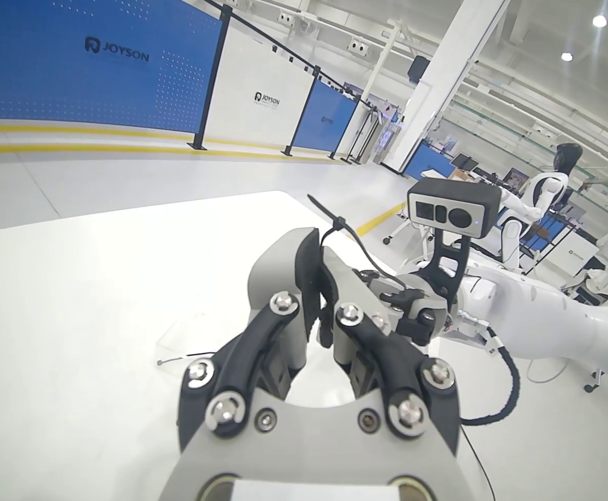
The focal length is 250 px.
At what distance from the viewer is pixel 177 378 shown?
271 mm

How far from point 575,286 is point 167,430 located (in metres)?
3.860

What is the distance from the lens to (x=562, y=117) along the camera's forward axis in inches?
146.18

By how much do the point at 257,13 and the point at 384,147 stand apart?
12.192ft

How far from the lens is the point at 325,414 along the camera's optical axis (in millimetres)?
62

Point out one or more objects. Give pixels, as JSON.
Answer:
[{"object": "black zip tie", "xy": [334, 226]}]

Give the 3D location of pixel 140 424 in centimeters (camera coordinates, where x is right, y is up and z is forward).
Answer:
(-15.2, -16.1, 22.7)

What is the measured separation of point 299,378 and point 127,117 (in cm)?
233.5

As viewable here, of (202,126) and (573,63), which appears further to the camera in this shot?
(573,63)

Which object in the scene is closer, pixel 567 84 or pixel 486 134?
pixel 567 84

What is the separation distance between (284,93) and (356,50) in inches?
125.49

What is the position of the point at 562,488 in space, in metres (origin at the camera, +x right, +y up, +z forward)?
(1.369, -1.284, 1.036)

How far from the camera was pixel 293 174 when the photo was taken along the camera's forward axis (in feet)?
10.266

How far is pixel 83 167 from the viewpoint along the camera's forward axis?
1526mm

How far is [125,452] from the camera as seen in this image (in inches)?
8.15

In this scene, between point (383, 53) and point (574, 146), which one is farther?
point (383, 53)

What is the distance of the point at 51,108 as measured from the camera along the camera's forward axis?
4.855 feet

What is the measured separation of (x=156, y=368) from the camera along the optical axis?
10.65 inches
